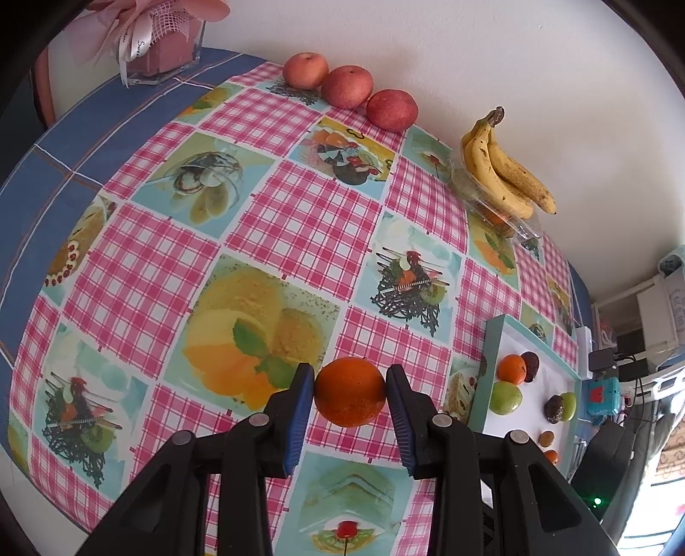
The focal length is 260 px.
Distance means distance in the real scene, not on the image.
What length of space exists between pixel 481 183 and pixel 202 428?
0.40 meters

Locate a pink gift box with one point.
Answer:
(162, 47)

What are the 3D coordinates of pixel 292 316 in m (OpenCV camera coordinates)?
(-0.043, 0.012, 0.205)

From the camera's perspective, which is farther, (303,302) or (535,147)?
(535,147)

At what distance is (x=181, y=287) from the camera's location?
17.6 cm

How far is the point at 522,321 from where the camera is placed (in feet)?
1.03

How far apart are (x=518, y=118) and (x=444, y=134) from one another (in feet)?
0.47

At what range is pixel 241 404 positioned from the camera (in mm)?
169

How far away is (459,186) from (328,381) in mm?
321

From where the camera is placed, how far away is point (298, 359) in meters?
0.20

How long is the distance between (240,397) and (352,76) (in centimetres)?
40.5

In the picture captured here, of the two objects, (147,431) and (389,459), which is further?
(389,459)

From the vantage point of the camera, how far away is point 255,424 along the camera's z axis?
2.81 inches

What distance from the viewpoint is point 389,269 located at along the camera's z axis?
0.25 m

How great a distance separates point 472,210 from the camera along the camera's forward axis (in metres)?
0.35

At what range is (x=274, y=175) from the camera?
9.28 inches

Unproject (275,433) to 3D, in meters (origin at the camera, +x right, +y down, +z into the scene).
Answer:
(-0.022, 0.040, 0.071)

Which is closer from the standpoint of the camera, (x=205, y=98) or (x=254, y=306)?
(x=254, y=306)
